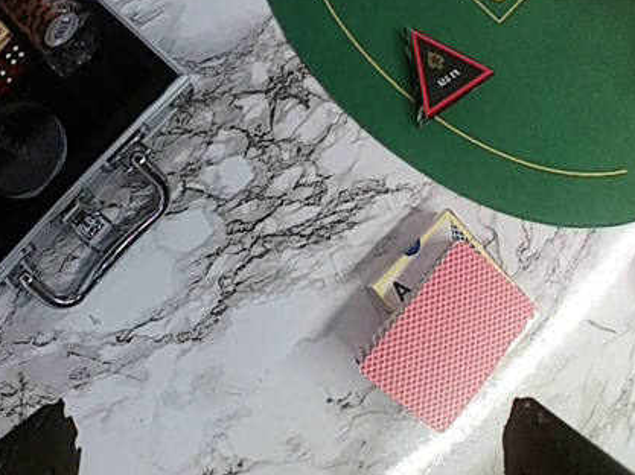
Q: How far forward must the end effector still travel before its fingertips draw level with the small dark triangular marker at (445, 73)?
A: Roughly 253mm.
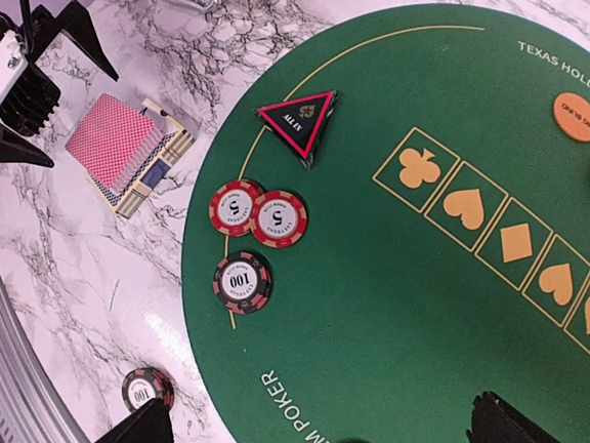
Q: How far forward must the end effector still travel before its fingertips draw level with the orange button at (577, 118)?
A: Roughly 198mm.
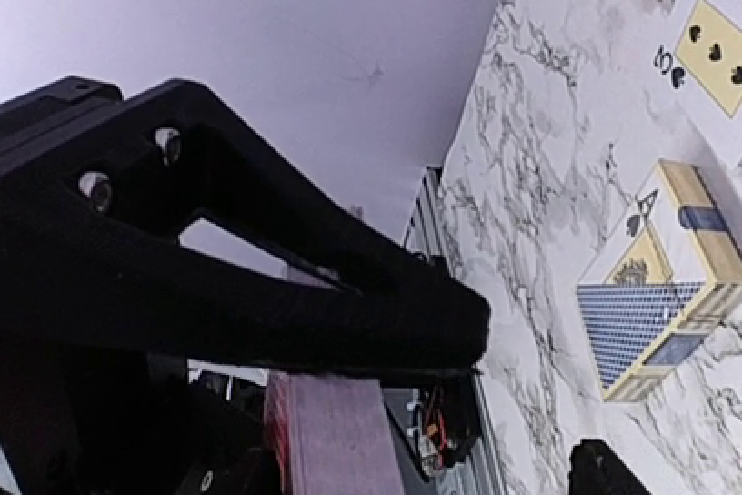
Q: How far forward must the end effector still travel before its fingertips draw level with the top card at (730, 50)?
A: Roughly 171mm.
